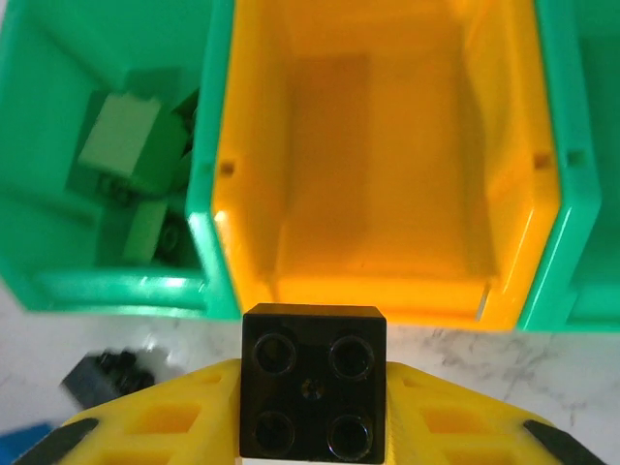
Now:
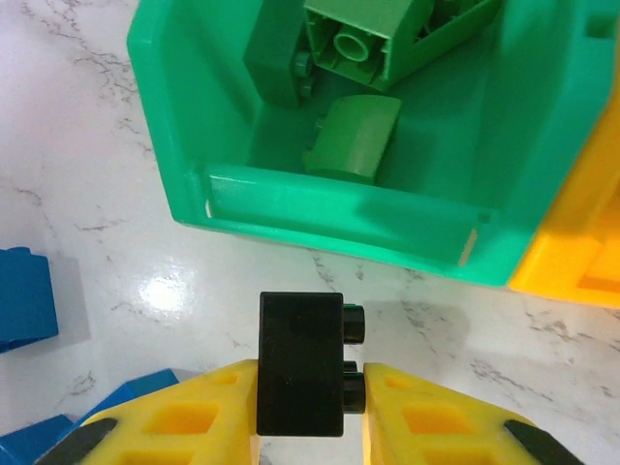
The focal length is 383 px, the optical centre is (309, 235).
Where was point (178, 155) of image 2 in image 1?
[13, 270]
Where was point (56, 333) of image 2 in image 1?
out of view
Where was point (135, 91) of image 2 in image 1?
hidden
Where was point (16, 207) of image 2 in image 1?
out of view
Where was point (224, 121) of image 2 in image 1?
[58, 234]
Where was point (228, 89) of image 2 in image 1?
[56, 212]
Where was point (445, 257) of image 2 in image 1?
[202, 305]
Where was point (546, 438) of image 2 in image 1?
on the gripper
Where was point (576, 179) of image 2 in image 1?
[230, 251]
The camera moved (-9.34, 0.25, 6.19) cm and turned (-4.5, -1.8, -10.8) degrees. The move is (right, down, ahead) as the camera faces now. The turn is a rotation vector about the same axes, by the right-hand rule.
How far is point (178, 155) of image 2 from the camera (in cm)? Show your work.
Same point in image 1: (13, 270)
Lens distortion: small
With the camera's turn undone = (13, 270) rotated by (4.5, 1.8, 10.8) degrees = (33, 186)
Shift in x = 33 - 178 = -145 px
Pixels from centre = 33 - 309 = -276 px
Depth = (focal length × move right - pixels from centre × move ahead) / shift = (383 × (-9.34) - (-276) × 6.19) / (-145) = (-3577.22 - (-1708.44)) / (-145) = -1868.78 / (-145) = 12.9 cm
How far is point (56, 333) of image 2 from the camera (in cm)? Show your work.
Same point in image 1: out of view, so can't triangulate
Depth ≈ 17.2 cm
